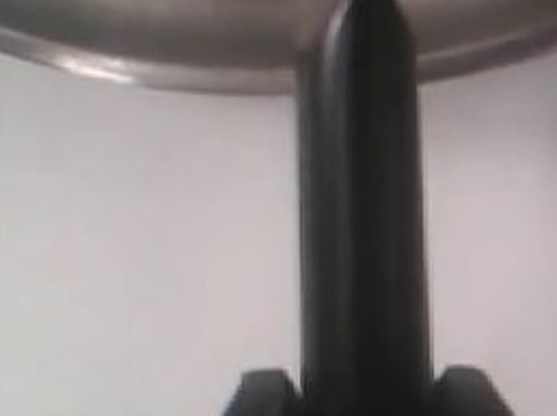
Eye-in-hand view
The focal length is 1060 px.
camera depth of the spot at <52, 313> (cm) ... 19.8
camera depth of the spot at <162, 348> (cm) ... 19.2
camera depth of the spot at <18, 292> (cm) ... 19.8
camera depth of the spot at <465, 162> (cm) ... 16.5
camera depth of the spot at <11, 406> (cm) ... 20.5
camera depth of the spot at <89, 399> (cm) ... 19.9
